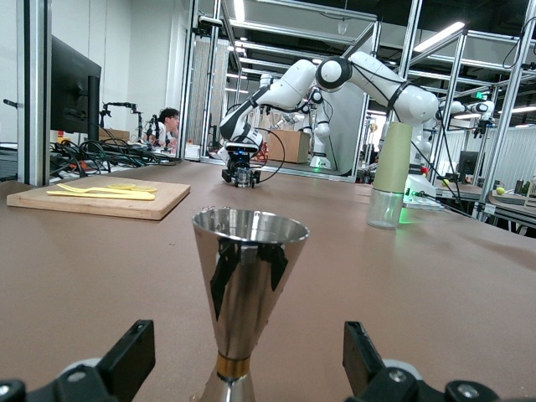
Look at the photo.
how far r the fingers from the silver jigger approx 7.2 cm
